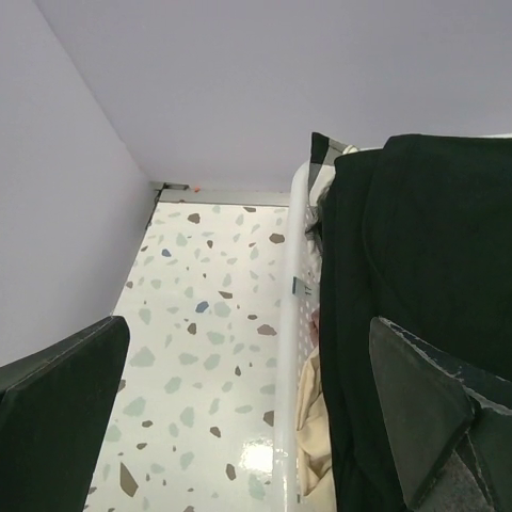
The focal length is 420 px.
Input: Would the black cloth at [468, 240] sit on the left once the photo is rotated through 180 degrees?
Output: yes
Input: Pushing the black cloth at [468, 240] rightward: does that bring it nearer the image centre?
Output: no
